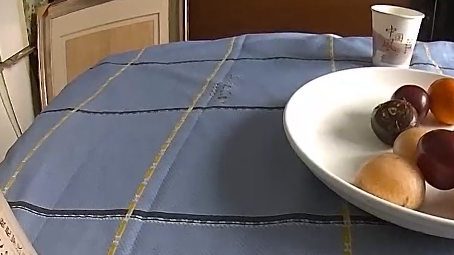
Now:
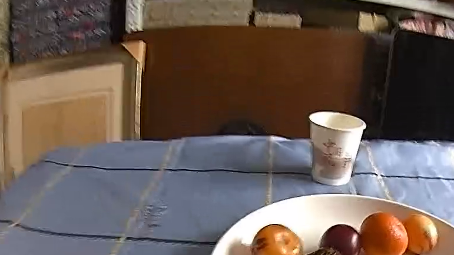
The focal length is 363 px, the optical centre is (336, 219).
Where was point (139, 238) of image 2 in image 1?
[208, 107]
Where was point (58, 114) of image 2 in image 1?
[103, 42]
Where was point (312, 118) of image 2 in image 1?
[373, 7]
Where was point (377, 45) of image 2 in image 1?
out of view
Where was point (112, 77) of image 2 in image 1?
[158, 2]
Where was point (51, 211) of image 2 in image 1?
[113, 96]
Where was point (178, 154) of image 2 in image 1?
[239, 47]
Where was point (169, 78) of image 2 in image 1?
[217, 0]
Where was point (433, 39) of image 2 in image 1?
out of view
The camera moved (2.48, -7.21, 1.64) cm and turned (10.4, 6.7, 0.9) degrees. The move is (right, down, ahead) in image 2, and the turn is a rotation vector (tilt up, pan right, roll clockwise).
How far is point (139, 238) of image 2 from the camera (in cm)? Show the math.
Match in image 1: (208, 107)
Lens distortion: too large to triangulate
Depth by eye ~ 33.5 cm
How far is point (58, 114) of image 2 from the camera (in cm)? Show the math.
Match in image 1: (103, 42)
Lens distortion: too large to triangulate
Depth by eye ~ 95.4 cm
